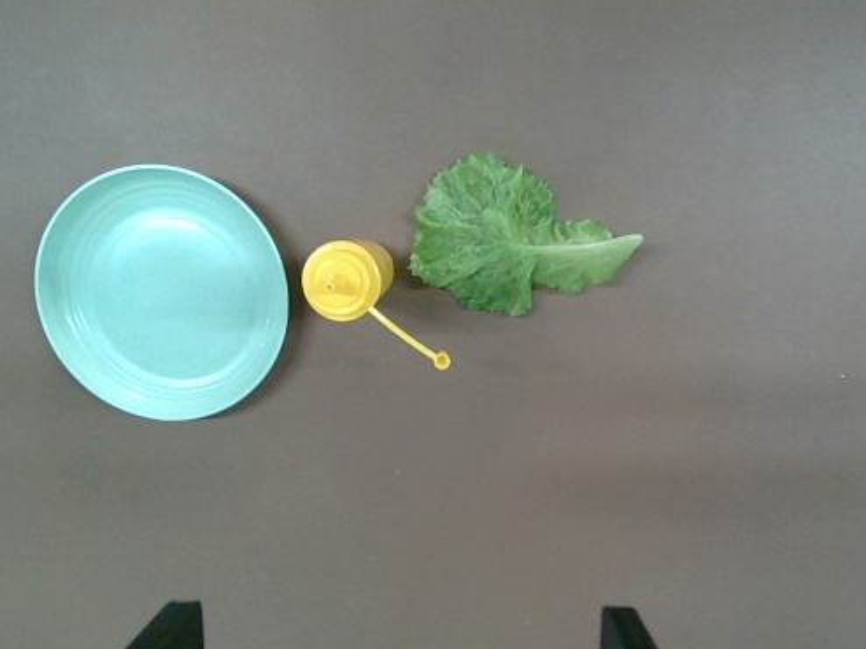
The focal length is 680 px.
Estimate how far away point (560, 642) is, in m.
0.614
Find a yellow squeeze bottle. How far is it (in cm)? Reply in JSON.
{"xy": [351, 279], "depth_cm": 39.9}
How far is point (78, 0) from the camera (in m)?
0.504
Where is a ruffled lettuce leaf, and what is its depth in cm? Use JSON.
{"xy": [512, 249], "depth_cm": 52.3}
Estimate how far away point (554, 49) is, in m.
0.509
